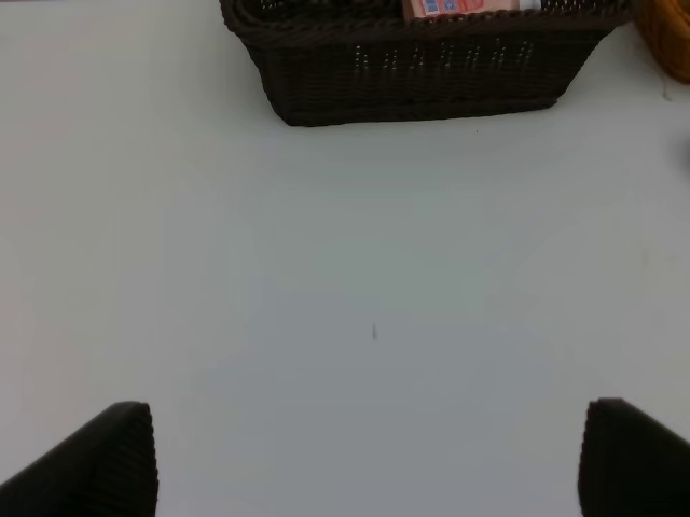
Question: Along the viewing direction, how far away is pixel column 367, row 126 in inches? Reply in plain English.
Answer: I'd estimate 20.6 inches.

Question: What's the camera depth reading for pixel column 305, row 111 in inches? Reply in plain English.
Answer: The depth is 20.0 inches.

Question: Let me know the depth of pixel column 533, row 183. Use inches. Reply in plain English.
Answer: 19.1 inches or so.

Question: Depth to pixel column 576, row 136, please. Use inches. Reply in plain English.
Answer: It's roughly 20.2 inches from the lens.

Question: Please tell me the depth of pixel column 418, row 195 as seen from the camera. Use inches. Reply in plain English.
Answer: It's 18.9 inches away.

